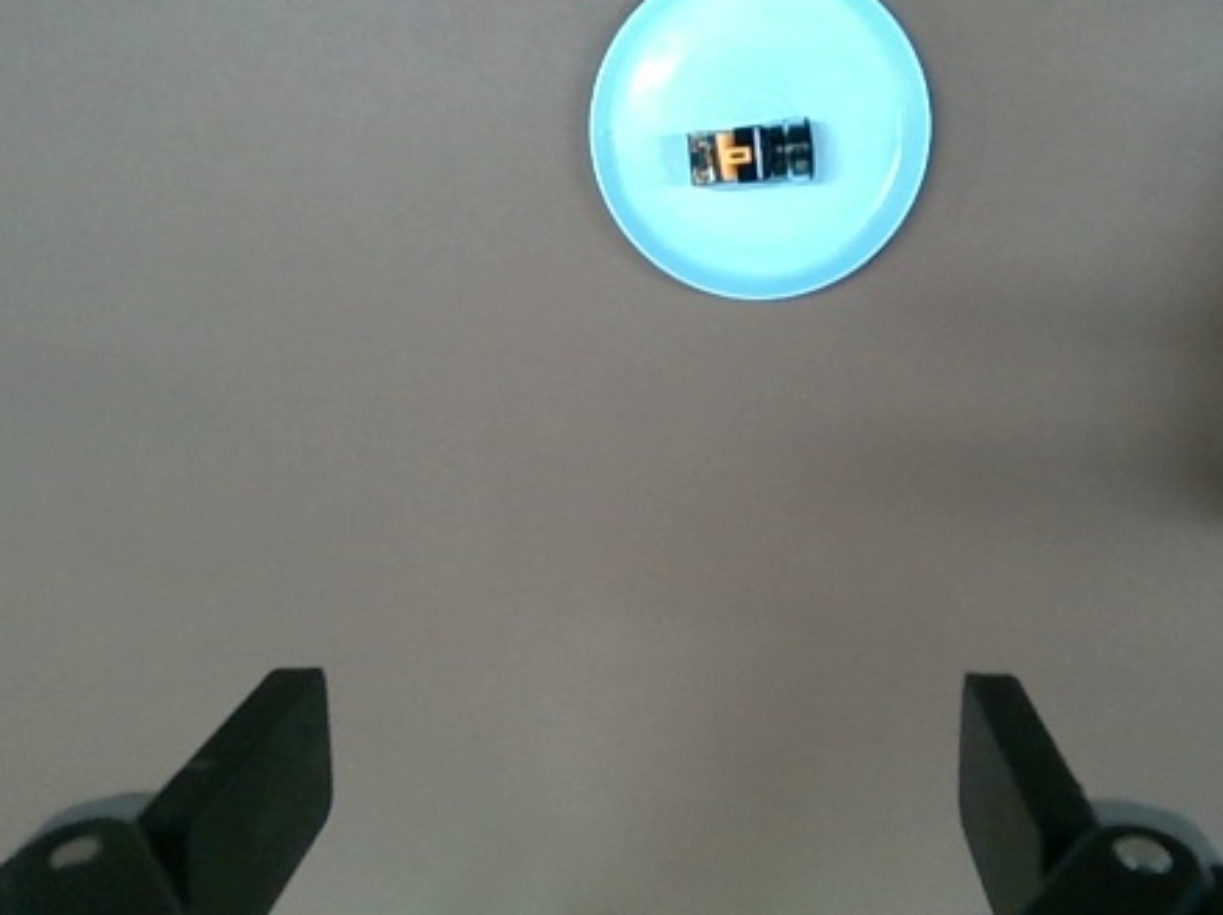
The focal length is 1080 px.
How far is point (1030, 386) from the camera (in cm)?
62.4
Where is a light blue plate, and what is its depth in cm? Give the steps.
Position in the image: (739, 42)
Endpoints: (592, 127), (930, 127)
Size in the image = 930 - 592 = 338 px
Real size ≈ 18.6 cm
Distance from the camera = focal length * real size / size in the image = 1080 * 18.6 / 338 = 59.4 cm
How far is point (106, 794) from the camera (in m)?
0.69
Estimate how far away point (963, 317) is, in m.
0.62
